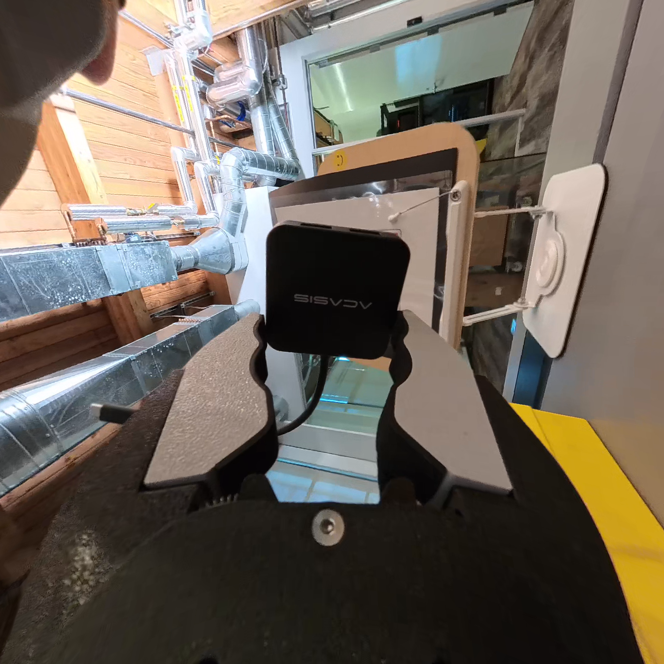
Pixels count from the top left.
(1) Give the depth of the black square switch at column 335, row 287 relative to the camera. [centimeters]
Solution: About 12.3 cm from the camera.
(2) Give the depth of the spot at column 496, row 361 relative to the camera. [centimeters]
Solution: About 370.6 cm from the camera.
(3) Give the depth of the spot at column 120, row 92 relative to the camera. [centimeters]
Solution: About 240.0 cm from the camera.
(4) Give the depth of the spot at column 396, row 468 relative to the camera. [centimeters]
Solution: About 7.2 cm from the camera.
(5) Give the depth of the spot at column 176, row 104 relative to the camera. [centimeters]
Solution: About 255.7 cm from the camera.
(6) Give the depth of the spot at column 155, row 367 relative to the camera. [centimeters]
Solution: About 202.9 cm from the camera.
